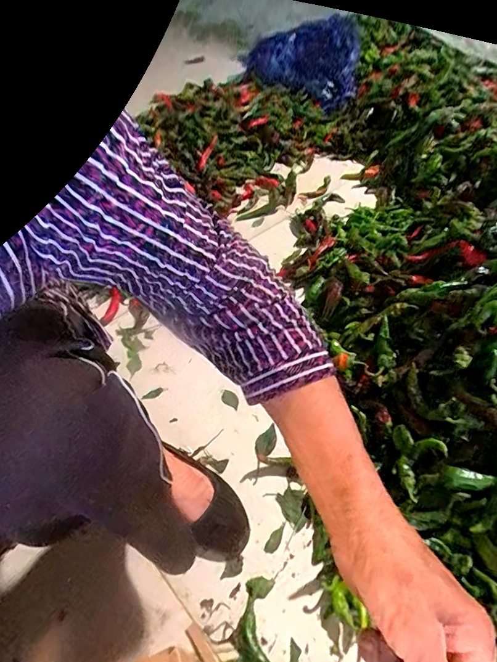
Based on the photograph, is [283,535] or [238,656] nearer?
[238,656]

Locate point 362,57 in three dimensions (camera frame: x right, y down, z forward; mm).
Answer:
(431, -1039, 1477)

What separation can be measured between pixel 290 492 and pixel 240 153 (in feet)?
3.734

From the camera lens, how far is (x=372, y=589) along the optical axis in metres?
0.222

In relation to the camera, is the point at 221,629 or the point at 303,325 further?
the point at 221,629

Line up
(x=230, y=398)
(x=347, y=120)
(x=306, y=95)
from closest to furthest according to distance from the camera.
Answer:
(x=230, y=398) → (x=347, y=120) → (x=306, y=95)

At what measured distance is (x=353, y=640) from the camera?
18.57 inches

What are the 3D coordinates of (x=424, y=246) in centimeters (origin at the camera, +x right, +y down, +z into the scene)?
(34.3, -16.5, 75.9)

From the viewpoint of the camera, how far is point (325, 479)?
26.2cm

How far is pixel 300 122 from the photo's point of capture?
4.565ft

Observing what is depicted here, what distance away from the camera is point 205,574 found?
1.724 feet

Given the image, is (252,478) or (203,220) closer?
(203,220)

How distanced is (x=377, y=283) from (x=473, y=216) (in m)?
0.205

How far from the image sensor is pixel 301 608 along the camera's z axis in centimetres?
49.8

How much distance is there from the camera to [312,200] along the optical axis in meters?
1.171

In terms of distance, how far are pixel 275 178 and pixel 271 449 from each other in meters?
0.861

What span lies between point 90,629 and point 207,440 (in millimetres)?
288

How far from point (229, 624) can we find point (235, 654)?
30mm

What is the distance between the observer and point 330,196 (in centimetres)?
118.9

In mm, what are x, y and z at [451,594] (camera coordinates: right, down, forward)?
(113, 147, 217)

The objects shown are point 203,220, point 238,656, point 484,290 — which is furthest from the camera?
point 484,290

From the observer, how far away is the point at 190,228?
10.60 inches

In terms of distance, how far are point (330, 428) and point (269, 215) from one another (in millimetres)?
984
